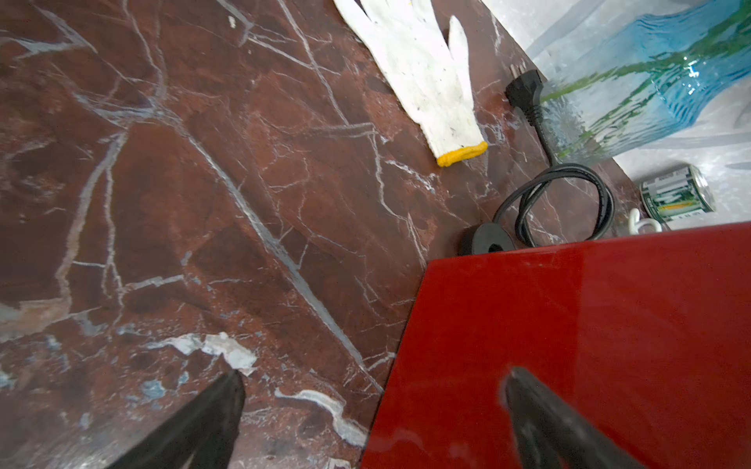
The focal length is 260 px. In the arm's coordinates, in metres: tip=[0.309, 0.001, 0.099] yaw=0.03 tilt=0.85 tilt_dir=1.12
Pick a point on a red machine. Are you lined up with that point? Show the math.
Red machine: at (622, 318)
Where the gripper would land, going straight down: (311, 349)
Gap right in the image ≈ 0.102 m
Gap up in the image ≈ 0.019 m
Image right, in the arm's axes = (cos(yaw), sin(yaw)) = (cos(0.03), sin(0.03)) = (1.000, 0.030)
Image up, in the arm's axes = (-sin(yaw), cos(yaw)) = (-0.030, 1.000)
Move = gap right × image right + gap up × image up = 0.102 × (1.000, 0.030) + 0.019 × (-0.030, 1.000) = (0.101, 0.022) m
New position = tip + move = (0.309, 0.001) + (0.101, 0.022) = (0.410, 0.023) m
Length of the move = √(0.101² + 0.022²) = 0.103 m
Lined up (within 0.02 m)? 0.103 ≥ 0.02, so no
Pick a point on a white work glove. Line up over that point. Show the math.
White work glove: at (423, 67)
Where the gripper would land, going straight down: (311, 349)
Gap right in the image ≈ 0.096 m
Gap up in the image ≈ 0.241 m
Image right, in the arm's axes = (cos(yaw), sin(yaw)) = (cos(0.03), sin(0.03)) = (1.000, 0.030)
Image up, in the arm's axes = (-sin(yaw), cos(yaw)) = (-0.030, 1.000)
Move = gap right × image right + gap up × image up = 0.096 × (1.000, 0.030) + 0.241 × (-0.030, 1.000) = (0.089, 0.244) m
New position = tip + move = (0.309, 0.001) + (0.089, 0.244) = (0.398, 0.245) m
Length of the move = √(0.089² + 0.244²) = 0.260 m
Lined up to begin with (within 0.02 m)? 0.260 ≥ 0.02, so no
